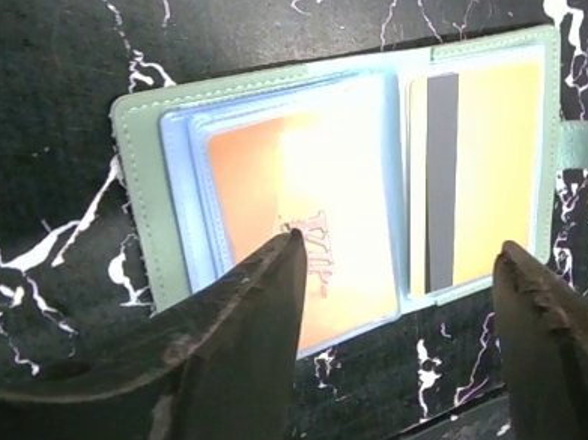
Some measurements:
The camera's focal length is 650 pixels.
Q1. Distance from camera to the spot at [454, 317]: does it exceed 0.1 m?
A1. yes

